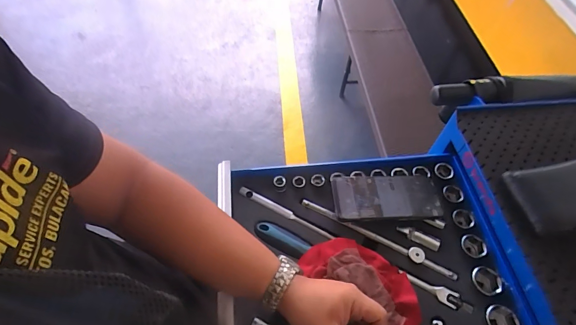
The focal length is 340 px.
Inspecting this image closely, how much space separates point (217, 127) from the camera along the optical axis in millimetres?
1817

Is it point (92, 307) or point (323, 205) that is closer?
point (92, 307)

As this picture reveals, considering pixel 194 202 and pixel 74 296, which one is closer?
pixel 74 296

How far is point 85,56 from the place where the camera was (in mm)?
2015

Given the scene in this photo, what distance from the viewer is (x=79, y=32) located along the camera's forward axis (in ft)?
7.21

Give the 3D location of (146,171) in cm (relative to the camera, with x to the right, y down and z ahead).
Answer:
(-17.0, 1.0, 40.1)

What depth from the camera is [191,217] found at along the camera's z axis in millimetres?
410

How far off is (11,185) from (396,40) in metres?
1.53

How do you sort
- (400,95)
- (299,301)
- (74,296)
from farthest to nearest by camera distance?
(400,95) → (299,301) → (74,296)

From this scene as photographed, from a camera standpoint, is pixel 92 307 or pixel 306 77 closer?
pixel 92 307

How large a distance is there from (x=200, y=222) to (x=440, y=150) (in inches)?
16.56

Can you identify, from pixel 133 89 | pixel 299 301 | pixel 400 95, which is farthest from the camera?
pixel 133 89

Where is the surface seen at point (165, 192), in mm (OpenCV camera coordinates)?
(-150, 37, 407)

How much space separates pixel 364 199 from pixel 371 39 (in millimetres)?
1171

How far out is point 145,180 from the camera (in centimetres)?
40.2

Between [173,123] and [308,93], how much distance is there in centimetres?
75.7

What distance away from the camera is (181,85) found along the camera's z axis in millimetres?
1985

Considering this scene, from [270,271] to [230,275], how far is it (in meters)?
0.05

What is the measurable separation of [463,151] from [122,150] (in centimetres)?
49.5

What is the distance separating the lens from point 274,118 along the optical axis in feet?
6.00

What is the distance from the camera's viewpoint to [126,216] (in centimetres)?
39.5

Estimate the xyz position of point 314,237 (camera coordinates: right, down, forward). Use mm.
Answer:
(41, 113, 511)

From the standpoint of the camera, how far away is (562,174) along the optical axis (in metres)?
0.43
